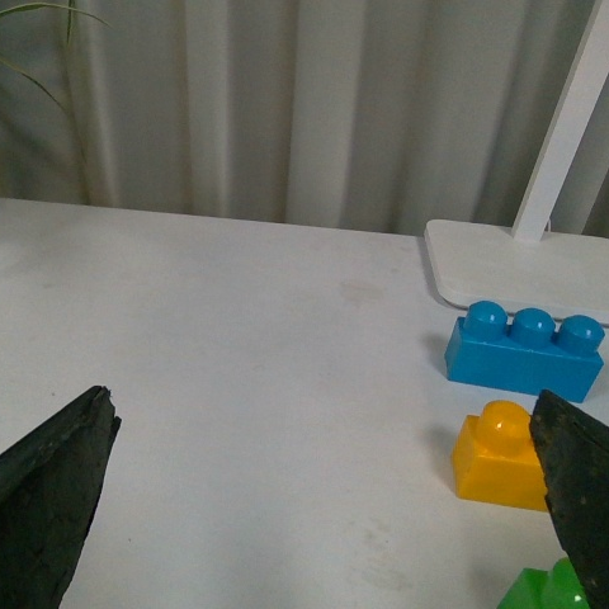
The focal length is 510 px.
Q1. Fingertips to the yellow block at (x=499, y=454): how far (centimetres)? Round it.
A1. 21cm.

